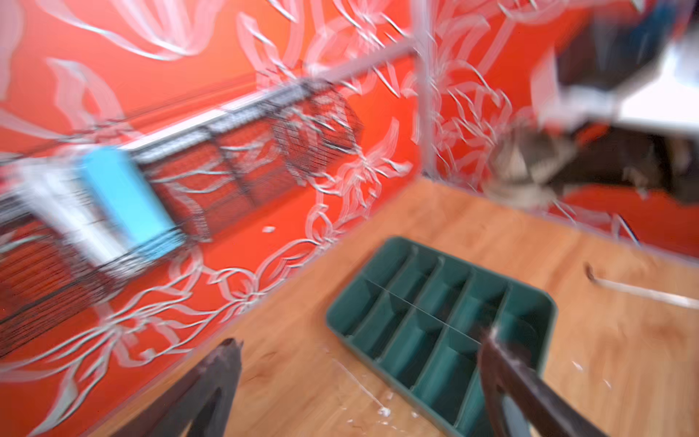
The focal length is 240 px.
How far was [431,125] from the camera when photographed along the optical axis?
811 millimetres

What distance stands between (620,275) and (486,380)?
58.3 centimetres

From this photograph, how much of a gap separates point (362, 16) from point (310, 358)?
0.71m

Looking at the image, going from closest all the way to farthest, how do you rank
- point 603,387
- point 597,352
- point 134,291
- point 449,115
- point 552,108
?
1. point 552,108
2. point 603,387
3. point 597,352
4. point 134,291
5. point 449,115

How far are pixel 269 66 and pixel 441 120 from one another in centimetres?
53.5

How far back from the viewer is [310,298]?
0.58 meters

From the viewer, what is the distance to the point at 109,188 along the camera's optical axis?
319mm

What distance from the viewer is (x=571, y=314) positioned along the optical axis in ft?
1.40

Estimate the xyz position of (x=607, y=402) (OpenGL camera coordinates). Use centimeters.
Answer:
(34.4, -24.6, -33.4)

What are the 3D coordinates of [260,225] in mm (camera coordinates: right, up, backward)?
(-224, -32, -583)

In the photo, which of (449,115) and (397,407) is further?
(449,115)

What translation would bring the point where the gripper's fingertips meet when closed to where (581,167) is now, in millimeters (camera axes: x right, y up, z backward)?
(179, 83, -99)

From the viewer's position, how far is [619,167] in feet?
0.55

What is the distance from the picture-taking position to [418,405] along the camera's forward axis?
1.137ft

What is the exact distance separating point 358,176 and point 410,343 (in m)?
0.43

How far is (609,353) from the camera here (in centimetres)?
37.3

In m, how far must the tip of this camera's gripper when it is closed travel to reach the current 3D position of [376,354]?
0.40

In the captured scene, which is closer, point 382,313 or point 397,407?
point 397,407

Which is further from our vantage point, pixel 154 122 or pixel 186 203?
pixel 186 203

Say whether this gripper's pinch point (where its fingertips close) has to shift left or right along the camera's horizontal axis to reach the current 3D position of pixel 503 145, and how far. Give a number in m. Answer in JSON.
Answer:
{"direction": "right", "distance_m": 0.134}

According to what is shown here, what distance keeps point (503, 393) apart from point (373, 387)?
406 mm

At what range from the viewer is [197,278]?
530 mm

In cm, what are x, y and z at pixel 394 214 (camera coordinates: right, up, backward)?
(12.2, -1.1, -74.9)

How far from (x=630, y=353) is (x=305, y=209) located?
64.5cm

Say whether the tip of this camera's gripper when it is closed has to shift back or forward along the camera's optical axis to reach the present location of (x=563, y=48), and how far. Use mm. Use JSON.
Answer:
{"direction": "forward", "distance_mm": 44}

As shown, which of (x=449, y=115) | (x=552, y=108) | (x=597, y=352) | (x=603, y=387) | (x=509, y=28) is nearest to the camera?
(x=552, y=108)

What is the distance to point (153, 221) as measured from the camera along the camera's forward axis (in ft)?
1.10
